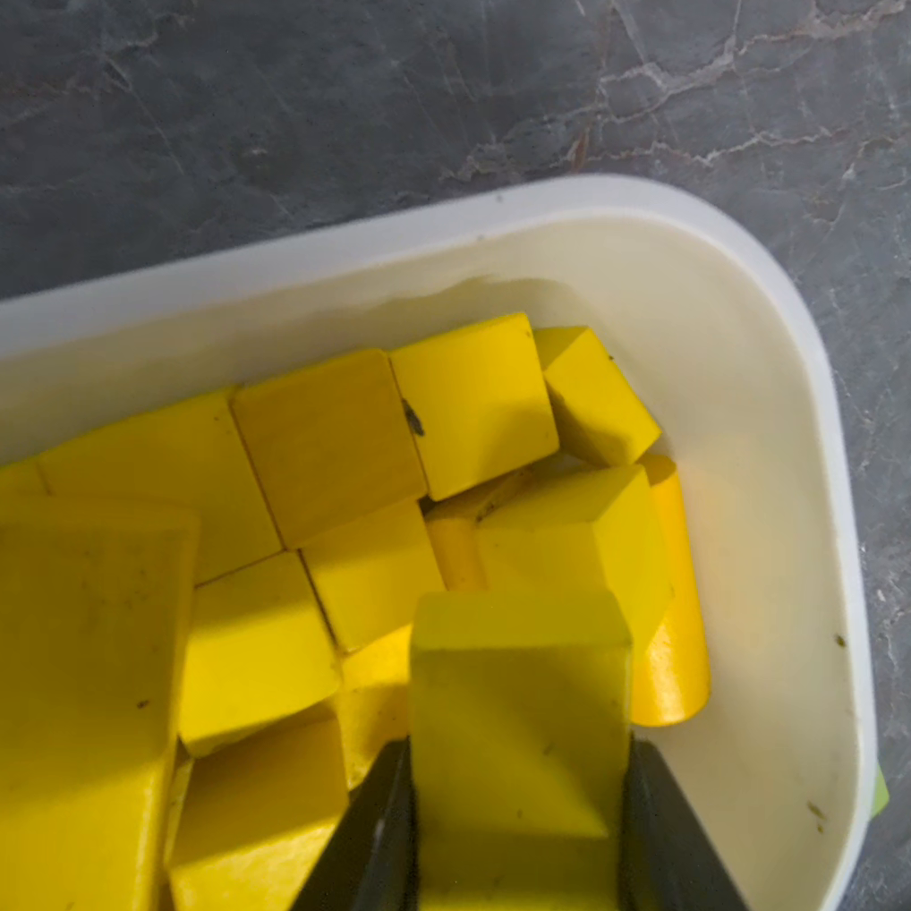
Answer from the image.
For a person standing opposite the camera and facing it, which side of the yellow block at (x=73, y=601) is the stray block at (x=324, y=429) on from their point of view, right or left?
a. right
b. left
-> b.
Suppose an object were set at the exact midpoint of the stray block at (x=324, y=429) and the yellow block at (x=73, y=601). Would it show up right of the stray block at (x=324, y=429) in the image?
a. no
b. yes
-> a.
